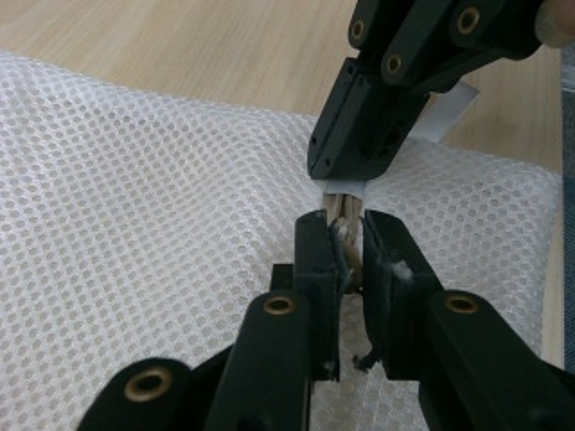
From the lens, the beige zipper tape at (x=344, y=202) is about 0.119 m away.
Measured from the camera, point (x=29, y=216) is 0.135 m away.
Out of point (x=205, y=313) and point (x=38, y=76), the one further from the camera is point (x=38, y=76).
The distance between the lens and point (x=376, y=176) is 0.124 m.
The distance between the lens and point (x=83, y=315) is 0.120 m.
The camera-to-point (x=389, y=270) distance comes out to 0.074 m.
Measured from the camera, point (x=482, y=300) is 0.066 m away.
